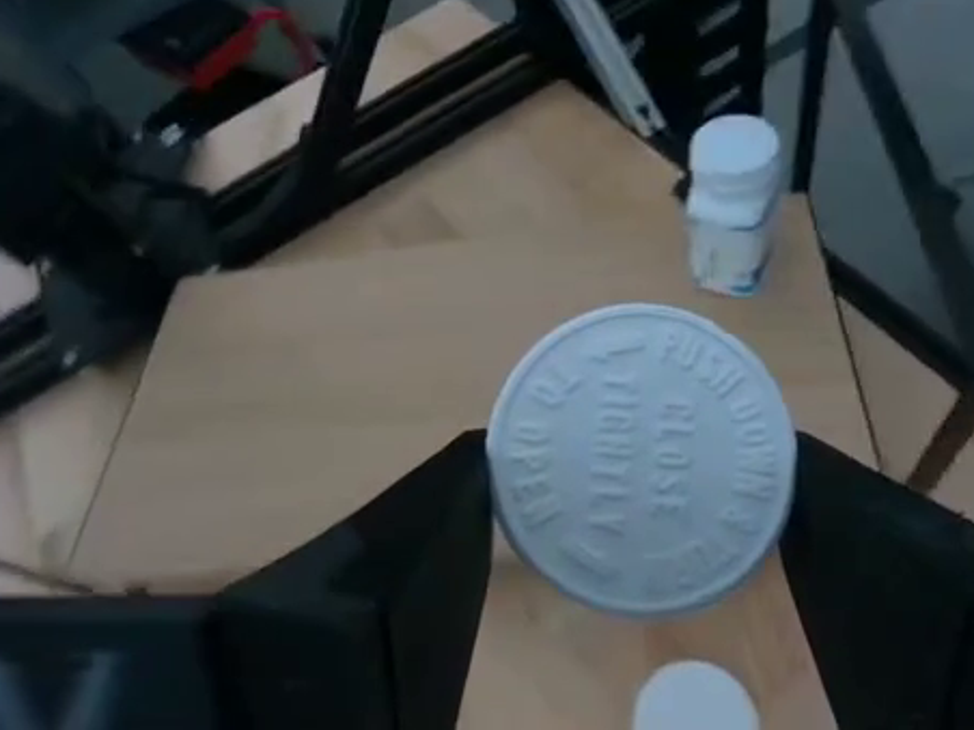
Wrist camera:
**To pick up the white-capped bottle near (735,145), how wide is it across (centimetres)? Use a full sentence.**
The real-world width of the white-capped bottle near (735,145) is close to 4.2 cm.

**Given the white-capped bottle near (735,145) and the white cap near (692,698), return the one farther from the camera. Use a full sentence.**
Of the pair the white-capped bottle near (735,145) and the white cap near (692,698), the one farther out is the white-capped bottle.

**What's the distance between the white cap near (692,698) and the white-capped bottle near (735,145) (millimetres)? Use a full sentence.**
The 3D distance between the white cap near (692,698) and the white-capped bottle near (735,145) comes to 227 mm.

